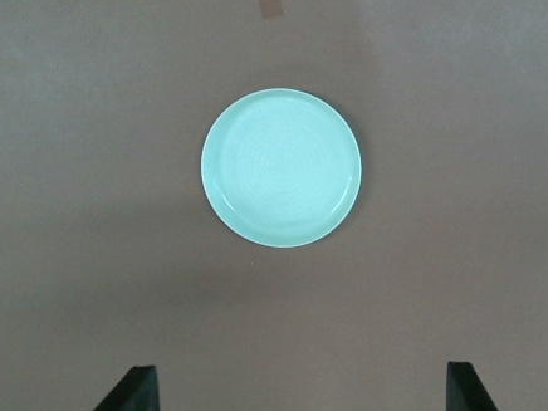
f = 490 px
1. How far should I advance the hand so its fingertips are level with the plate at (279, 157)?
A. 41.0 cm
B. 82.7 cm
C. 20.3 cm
A
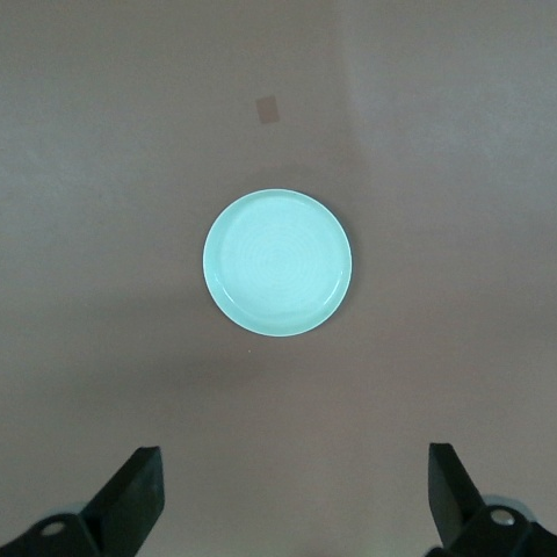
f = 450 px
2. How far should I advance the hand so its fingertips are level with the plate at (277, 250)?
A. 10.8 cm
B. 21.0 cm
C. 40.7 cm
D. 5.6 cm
C
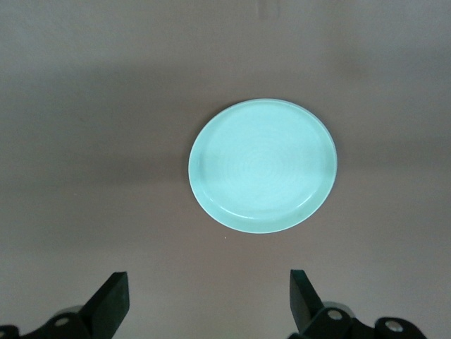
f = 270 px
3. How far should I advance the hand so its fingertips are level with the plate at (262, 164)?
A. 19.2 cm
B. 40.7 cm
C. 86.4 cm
A
